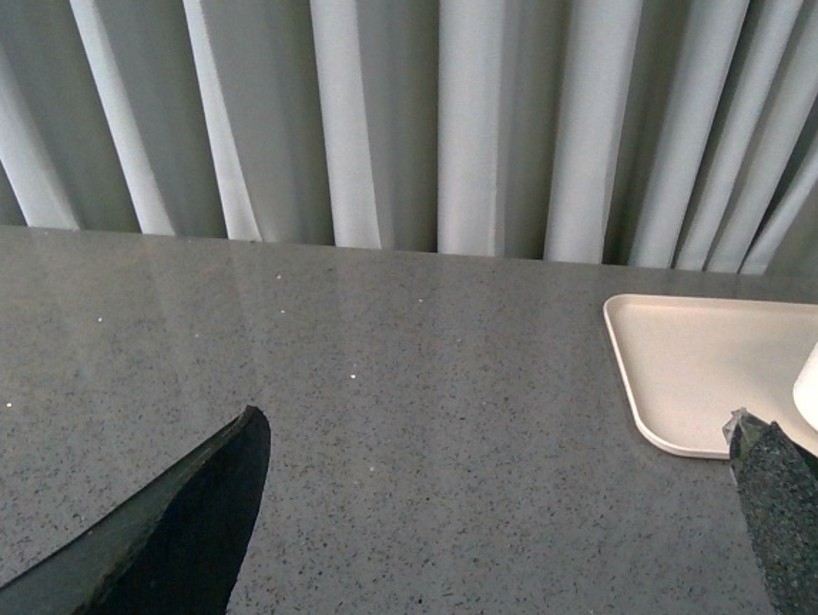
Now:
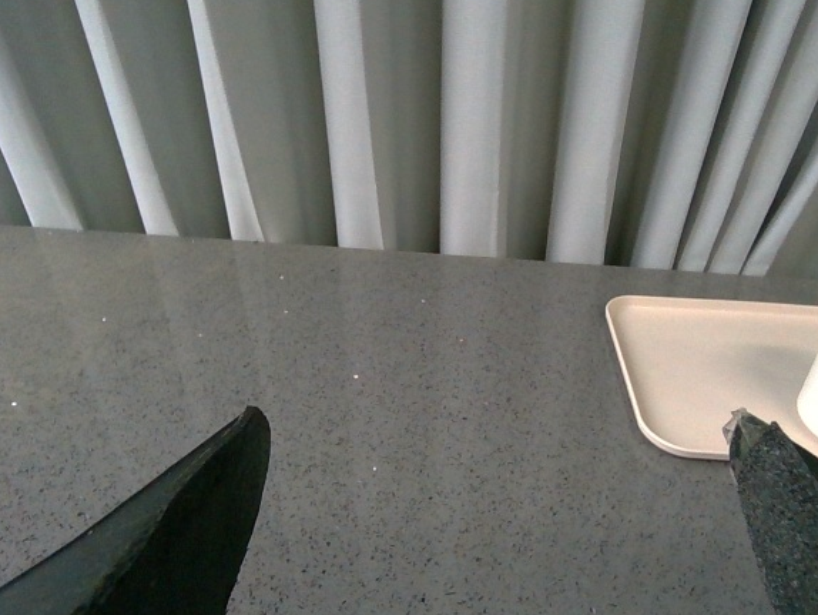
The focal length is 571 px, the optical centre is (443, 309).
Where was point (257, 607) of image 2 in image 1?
[253, 608]
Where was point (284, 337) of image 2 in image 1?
[281, 337]
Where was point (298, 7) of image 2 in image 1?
[294, 6]
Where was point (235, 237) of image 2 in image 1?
[232, 237]
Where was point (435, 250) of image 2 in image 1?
[432, 249]
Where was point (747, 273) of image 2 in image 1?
[745, 271]
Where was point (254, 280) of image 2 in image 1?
[251, 280]
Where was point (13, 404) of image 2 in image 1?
[8, 405]
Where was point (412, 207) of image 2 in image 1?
[410, 206]
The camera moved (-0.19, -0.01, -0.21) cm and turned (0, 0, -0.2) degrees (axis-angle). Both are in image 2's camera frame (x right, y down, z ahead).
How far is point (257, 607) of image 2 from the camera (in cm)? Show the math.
In image 1: (253, 608)
Lens distortion: small
With the camera's turn undone = (253, 608) rotated by (0, 0, 0.2) degrees = (252, 607)
Disparity in x = 252 - 257 = -5 px, too small to triangulate
Estimated depth ≈ 31.3 cm
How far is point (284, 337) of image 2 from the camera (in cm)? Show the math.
In image 1: (281, 337)
Lens distortion: small
With the camera's turn undone = (281, 337) rotated by (0, 0, 0.2) degrees = (281, 336)
Disparity in x = 281 - 284 = -3 px, too small to triangulate
Estimated depth ≈ 54.1 cm
